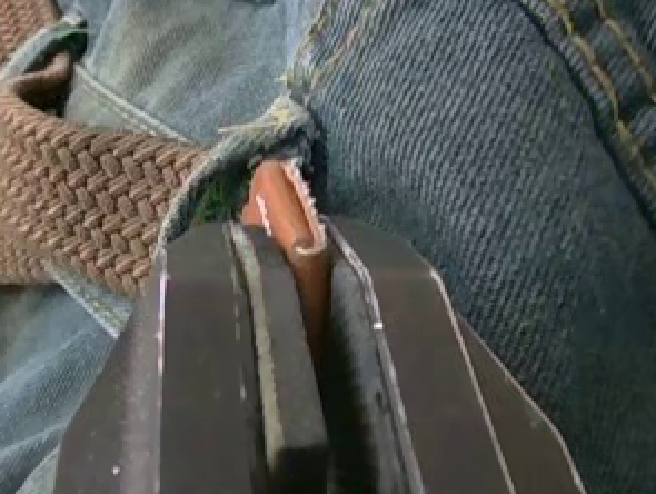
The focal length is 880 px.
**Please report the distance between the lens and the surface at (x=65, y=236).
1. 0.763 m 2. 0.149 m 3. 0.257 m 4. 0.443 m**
2

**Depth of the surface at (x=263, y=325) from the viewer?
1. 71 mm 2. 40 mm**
1

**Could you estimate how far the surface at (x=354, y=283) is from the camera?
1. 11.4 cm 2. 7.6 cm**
2

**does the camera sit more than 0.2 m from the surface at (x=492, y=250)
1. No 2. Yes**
1

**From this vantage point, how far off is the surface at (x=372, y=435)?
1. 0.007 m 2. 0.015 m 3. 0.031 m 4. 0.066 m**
4

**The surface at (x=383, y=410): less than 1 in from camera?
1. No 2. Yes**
1

